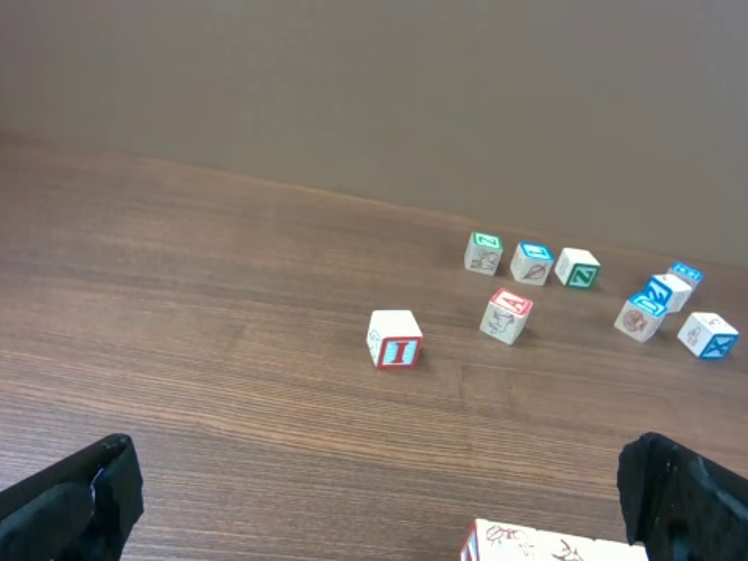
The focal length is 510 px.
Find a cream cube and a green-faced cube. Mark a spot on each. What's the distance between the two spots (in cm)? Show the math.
Cream cube: at (708, 335), depth ~ 44.6 cm
Green-faced cube: at (577, 270), depth ~ 51.3 cm
Difference in the image plane ~ 11.0 cm
Depth difference = 51.3 - 44.6 = 6.7 cm
Total distance = sqrt(difference in the image plane**2 + depth difference**2) = sqrt(11.0**2 + 6.7**2) = 12.9 cm
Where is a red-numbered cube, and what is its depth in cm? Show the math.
Location: (393, 332)
Edges: (394, 310), (394, 368)
Size in the image = 368 - 310 = 58 px
Physical size ~ 4.1 cm
Depth = focal length * physical size / size in the image = 510 * 4.1 / 58 = 36.1 cm
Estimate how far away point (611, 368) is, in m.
0.413
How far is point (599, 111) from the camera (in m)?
0.561
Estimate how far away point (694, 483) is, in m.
0.076
